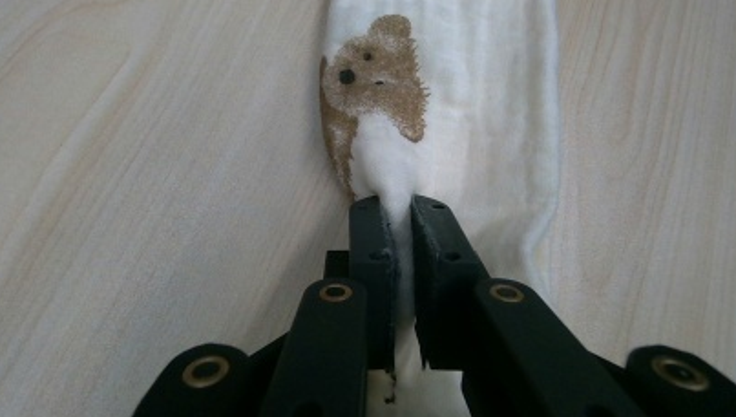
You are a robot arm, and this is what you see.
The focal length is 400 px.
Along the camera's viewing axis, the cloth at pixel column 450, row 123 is 10.9 cm out.
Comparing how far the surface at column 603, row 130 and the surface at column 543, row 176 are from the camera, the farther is the surface at column 603, row 130.
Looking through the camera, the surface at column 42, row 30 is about 12.3 cm away.
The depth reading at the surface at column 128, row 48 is 12.5 cm.
